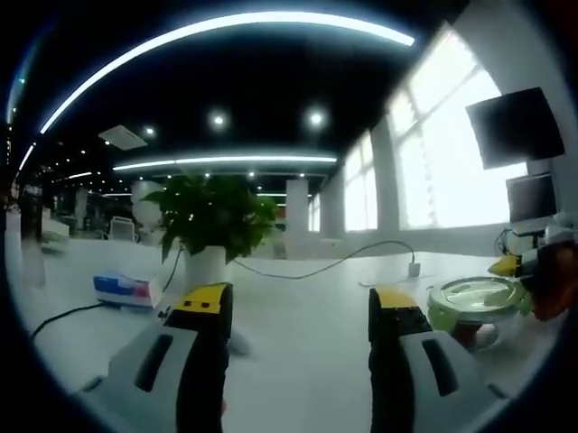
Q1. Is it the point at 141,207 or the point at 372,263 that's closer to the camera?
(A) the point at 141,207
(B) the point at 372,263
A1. B

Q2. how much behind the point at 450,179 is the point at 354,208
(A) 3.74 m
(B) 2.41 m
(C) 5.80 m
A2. B

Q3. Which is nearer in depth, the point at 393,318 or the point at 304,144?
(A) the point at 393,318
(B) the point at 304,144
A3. A

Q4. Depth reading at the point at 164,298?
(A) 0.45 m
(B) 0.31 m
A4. B

